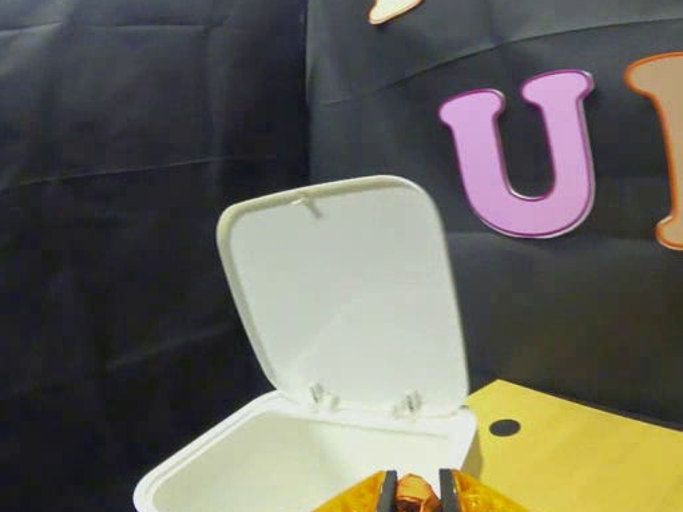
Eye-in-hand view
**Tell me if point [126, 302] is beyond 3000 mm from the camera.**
nope

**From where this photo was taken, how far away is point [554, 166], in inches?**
26.1 in

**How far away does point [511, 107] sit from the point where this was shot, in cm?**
69.6 cm

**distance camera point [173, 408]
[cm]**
121.2 cm

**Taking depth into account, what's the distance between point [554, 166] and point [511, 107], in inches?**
5.6 in

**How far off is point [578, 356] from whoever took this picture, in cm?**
68.6 cm

